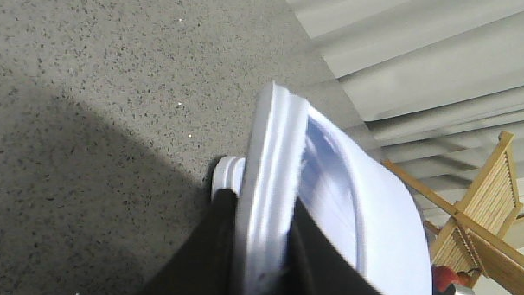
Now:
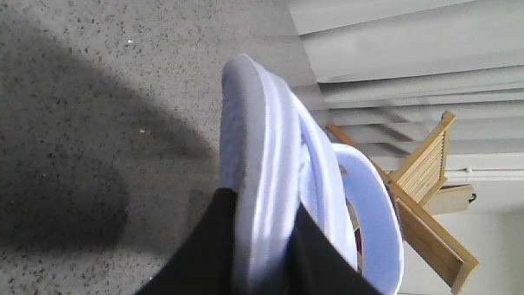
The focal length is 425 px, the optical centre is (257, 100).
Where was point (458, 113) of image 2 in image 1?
[517, 132]
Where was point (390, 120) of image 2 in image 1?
[448, 150]
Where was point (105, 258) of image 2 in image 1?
hidden
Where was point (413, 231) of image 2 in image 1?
[496, 265]
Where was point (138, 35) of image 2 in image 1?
[186, 97]
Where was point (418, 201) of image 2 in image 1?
[495, 232]
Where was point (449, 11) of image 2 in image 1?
[480, 33]
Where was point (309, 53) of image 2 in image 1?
[350, 94]
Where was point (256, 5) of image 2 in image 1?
[288, 57]
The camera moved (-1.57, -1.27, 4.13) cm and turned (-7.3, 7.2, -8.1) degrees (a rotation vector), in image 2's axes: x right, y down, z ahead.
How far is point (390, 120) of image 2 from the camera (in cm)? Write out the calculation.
Match in image 1: (448, 150)
Lens distortion: small
With the camera's turn undone = (448, 150) rotated by (7.3, -7.2, 8.1) degrees = (381, 116)
Shift in x = 381 - 390 = -9 px, too small to triangulate
Depth by eye ≈ 108.8 cm
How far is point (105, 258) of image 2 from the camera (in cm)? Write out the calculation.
Match in image 1: hidden, so can't triangulate
Depth by eye ≈ 25.3 cm
